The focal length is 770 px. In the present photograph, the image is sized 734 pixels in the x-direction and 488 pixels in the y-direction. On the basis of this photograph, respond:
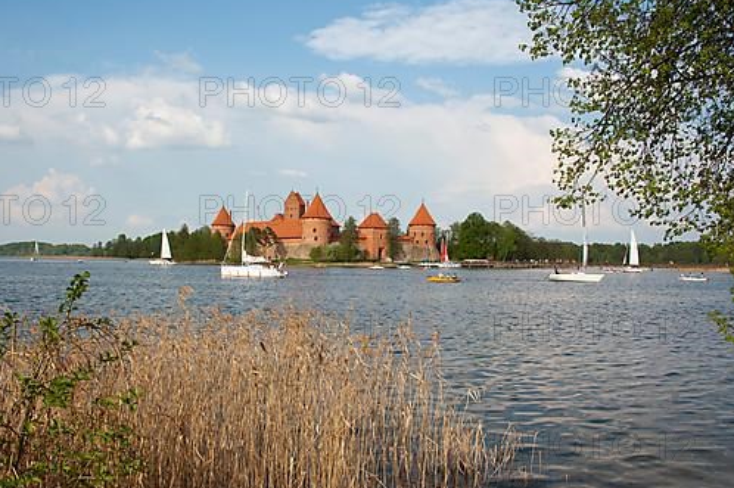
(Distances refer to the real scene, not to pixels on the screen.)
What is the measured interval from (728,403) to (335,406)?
353 inches

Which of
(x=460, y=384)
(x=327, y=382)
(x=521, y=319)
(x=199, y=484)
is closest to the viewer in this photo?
(x=199, y=484)

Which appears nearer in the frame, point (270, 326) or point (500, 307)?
point (270, 326)

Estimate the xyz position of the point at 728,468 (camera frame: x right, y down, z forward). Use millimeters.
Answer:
(4101, 2543, 8838)

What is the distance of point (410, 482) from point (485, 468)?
40.0 inches

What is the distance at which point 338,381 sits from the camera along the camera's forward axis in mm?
7531

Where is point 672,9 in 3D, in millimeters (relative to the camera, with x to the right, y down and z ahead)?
(2698, -2068, 6896)

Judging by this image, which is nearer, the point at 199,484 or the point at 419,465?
the point at 199,484

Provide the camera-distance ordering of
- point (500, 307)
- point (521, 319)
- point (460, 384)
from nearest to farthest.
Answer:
1. point (460, 384)
2. point (521, 319)
3. point (500, 307)

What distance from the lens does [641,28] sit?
24.5 ft

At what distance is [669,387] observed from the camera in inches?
575

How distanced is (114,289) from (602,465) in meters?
40.0

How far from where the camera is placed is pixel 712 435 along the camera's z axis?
1055cm

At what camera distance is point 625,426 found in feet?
36.0

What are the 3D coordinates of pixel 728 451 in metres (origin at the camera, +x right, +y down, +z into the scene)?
(4.47, 2.57, 9.63)

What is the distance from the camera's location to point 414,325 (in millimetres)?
25901

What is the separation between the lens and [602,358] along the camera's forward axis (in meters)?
18.8

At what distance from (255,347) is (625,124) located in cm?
446

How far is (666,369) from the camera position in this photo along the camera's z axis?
56.2 ft

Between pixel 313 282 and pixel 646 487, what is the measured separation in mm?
61269

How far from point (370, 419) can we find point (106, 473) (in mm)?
4731

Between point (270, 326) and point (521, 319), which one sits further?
point (521, 319)

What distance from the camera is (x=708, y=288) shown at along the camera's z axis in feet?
241
